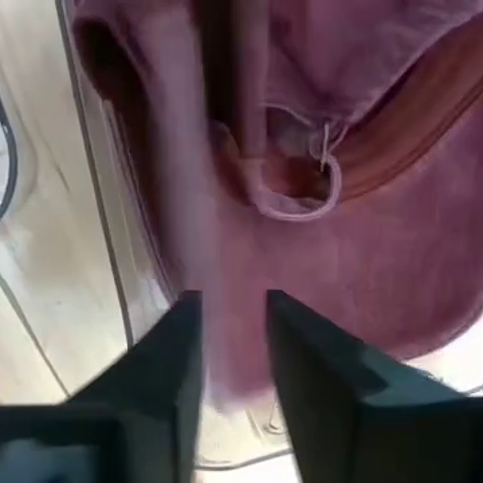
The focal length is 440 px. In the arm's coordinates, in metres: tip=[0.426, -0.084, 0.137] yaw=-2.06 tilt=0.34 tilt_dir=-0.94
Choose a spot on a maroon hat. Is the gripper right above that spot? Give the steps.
Maroon hat: pixel (314, 112)
Where the gripper would land: (178, 257)
Error right in the image ≈ 0.052 m
Error up in the image ≈ 0.071 m
Image right, in the arm's axes = (cos(yaw), sin(yaw)) = (cos(-2.06), sin(-2.06)) = (-0.470, -0.883)
Image up, in the arm's axes = (-sin(yaw), cos(yaw)) = (0.883, -0.470)
Move = error right · image right + error up · image up = 0.052 · (-0.470, -0.883) + 0.071 · (0.883, -0.470) = (0.038, -0.079) m
Target = tip + move = (0.426, -0.084) + (0.038, -0.079) = (0.464, -0.163) m
Length of the move = √(0.038² + (-0.079)²) = 0.088 m
Lined up (within 0.02 m)? 0.088 ≥ 0.02, so no
